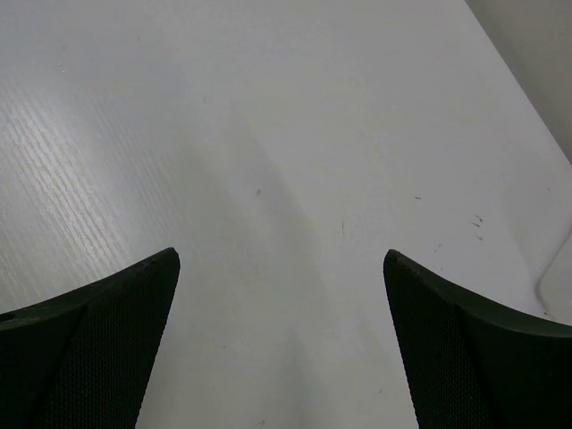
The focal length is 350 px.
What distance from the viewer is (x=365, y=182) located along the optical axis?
28.7 cm

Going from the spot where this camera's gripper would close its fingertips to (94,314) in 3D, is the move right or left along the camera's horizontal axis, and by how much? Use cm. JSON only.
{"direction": "left", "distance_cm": 4.4}

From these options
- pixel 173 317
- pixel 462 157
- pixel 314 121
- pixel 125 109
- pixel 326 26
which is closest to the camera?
pixel 173 317

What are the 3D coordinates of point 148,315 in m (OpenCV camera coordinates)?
(-0.049, 0.035, 0.119)

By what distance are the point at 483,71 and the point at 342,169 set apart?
312 mm

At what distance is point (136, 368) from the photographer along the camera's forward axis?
110 mm

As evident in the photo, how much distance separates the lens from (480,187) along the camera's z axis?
364 mm

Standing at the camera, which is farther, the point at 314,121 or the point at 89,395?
the point at 314,121

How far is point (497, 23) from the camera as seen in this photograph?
54.0cm

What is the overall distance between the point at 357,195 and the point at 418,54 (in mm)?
219

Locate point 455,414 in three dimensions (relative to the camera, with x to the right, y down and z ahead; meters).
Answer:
(0.039, 0.049, 0.084)

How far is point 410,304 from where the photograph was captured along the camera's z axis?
114 millimetres

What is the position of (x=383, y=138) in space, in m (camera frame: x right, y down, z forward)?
(0.081, -0.067, 0.317)

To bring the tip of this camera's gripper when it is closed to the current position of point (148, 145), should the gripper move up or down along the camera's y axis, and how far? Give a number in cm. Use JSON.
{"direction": "up", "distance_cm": 6.0}

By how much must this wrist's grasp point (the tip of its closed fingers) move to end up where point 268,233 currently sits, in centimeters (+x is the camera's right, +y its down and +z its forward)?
(-1.1, -0.5, 8.2)

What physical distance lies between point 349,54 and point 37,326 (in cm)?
33.2

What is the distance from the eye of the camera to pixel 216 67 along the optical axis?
0.256 metres

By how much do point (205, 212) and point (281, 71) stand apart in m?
0.141

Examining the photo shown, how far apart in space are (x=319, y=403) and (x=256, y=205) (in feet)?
0.423

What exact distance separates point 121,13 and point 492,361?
0.279 m

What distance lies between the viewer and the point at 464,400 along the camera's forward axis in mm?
79

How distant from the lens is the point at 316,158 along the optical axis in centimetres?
27.2

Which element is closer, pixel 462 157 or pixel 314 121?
pixel 314 121

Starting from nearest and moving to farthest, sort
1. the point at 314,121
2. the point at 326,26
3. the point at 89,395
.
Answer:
the point at 89,395 < the point at 314,121 < the point at 326,26

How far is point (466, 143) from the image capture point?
0.380m

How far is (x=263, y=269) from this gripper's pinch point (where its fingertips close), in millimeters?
75

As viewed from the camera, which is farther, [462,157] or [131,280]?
[462,157]
